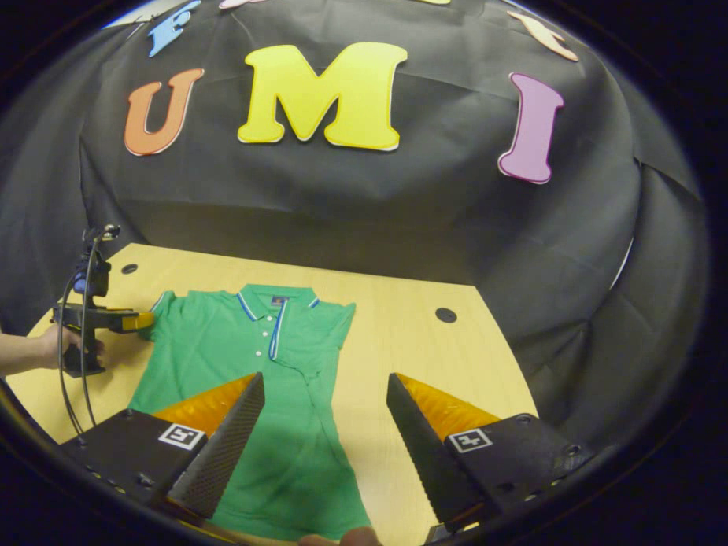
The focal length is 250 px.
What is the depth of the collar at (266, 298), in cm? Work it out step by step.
Actual span ~ 15.8 cm
Edges: (241, 304), (311, 288)
Apparent span = sqrt((311 - 241)**2 + (304 - 288)**2) = 72 px
Depth = focal length * actual span / apparent span = 250 * 15.8 / 72 = 54.9 cm
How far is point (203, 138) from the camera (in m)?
0.467
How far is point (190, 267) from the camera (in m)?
0.599
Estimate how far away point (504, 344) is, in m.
0.432
